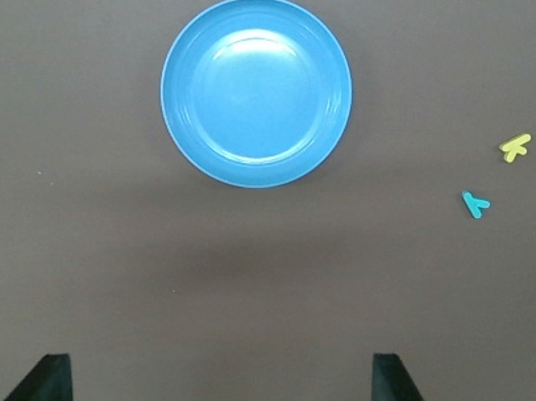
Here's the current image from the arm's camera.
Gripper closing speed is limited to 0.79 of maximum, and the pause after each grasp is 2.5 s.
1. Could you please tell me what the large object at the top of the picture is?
A blue plate.
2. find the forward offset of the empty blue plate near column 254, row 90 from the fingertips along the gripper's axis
Around 0.390 m forward.
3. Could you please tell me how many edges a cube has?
Twelve edges.
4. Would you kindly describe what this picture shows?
An empty blue plate lies on a plain grey-brown surface with a small yellow piece and a small blue piece to its right, and two dark gripper tips show at the bottom edge.
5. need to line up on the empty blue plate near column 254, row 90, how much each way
Move 0.009 m to the right and 0.116 m up to align with the empty blue plate near column 254, row 90.
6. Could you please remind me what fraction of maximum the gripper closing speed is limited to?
The gripper closing speed is limited to 0.79 of maximum.
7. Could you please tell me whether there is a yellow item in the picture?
Yes, there is.
